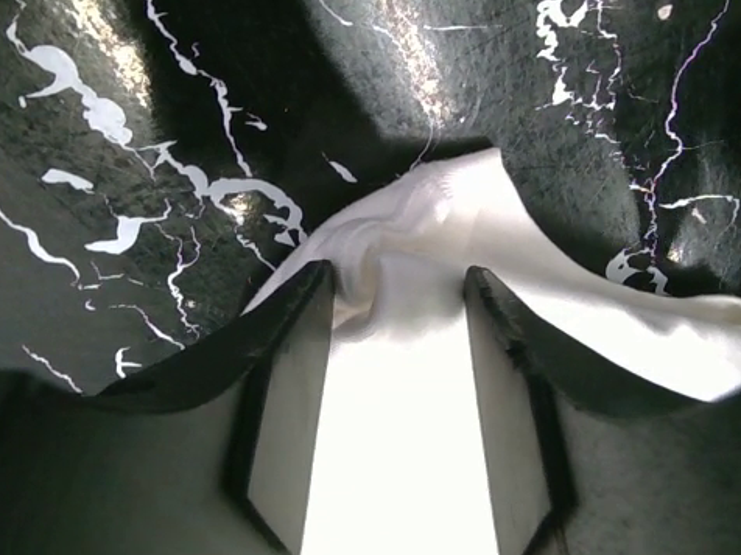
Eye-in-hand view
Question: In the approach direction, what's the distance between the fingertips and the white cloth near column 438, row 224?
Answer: approximately 2.4 cm

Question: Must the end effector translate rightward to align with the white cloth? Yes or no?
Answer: yes

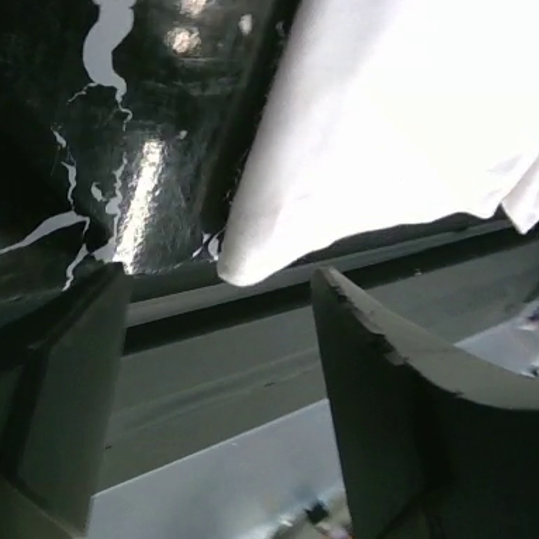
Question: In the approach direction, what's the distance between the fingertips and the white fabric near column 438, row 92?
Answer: approximately 4.9 cm

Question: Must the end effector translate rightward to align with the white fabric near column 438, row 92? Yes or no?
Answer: yes

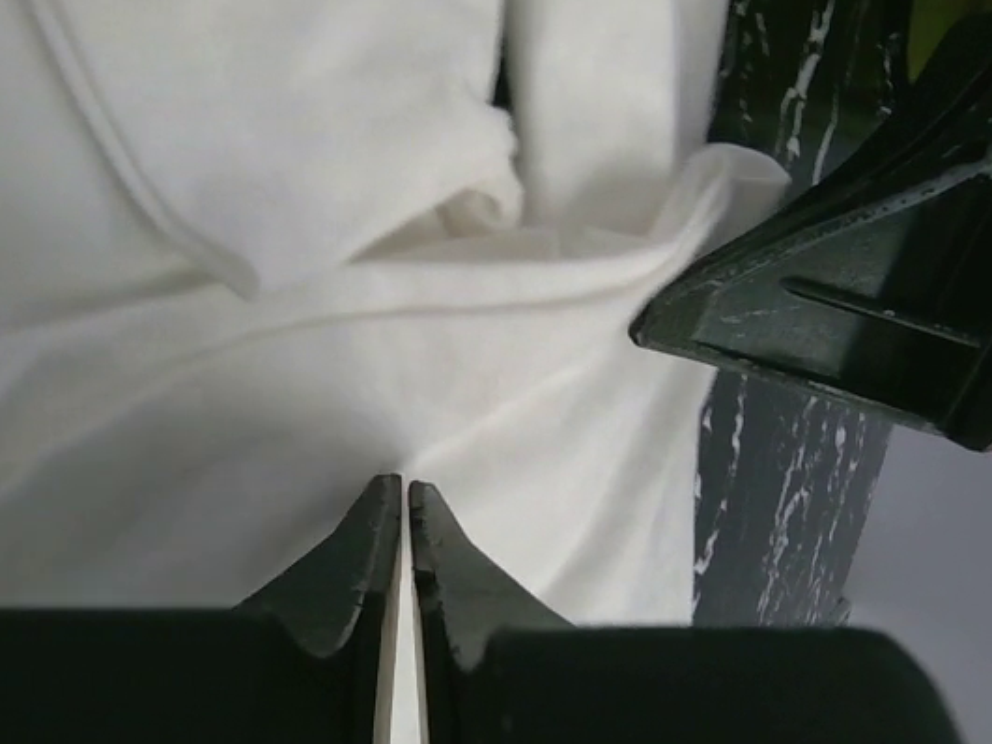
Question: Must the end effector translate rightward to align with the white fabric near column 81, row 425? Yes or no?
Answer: no

